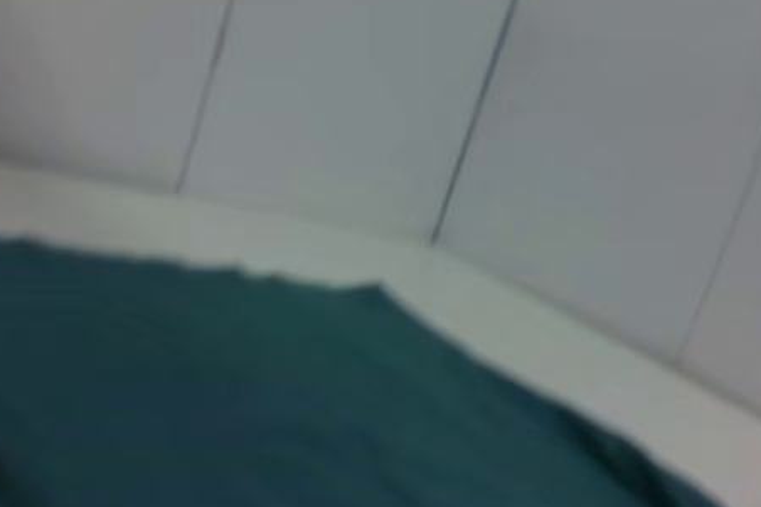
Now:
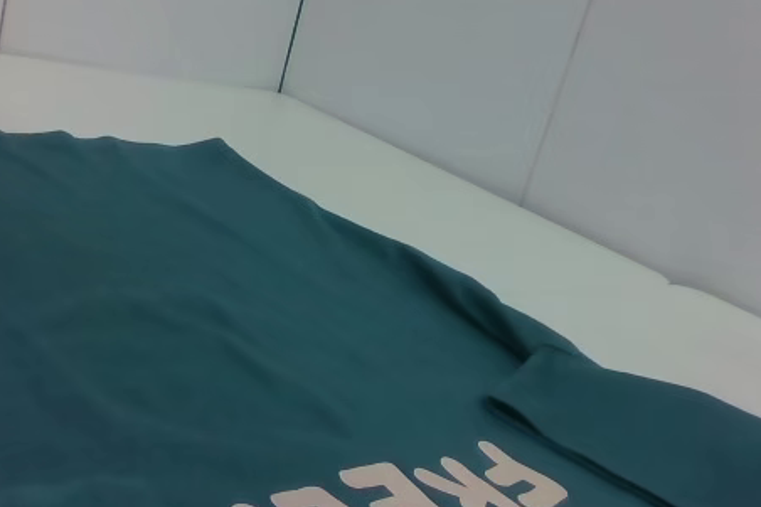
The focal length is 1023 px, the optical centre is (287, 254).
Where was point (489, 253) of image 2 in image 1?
[639, 413]
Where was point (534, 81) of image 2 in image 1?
[692, 250]
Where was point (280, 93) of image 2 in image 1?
[435, 243]
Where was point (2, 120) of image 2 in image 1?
[186, 250]
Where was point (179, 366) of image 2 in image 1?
[337, 479]
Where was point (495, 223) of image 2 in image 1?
[647, 385]
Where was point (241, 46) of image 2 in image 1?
[402, 198]
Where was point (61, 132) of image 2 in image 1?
[238, 267]
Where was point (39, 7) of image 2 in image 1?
[223, 154]
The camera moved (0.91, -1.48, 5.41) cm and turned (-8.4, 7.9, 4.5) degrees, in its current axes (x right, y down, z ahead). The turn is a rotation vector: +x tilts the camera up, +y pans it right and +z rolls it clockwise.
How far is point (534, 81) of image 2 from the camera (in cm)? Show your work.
Match in image 1: (692, 250)
Lens distortion: small
Corrected for the turn = (692, 250) rotated by (8.4, -7.9, -4.5) degrees = (533, 77)
Shift in y = 77 - 81 = -4 px, too small to triangulate
Depth ≈ 105.6 cm
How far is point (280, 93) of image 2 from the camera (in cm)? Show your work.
Match in image 1: (435, 243)
Lens distortion: small
Corrected for the turn = (435, 243) rotated by (8.4, -7.9, -4.5) degrees = (287, 86)
Shift in x = 287 - 280 = 7 px, too small to triangulate
Depth ≈ 132.0 cm
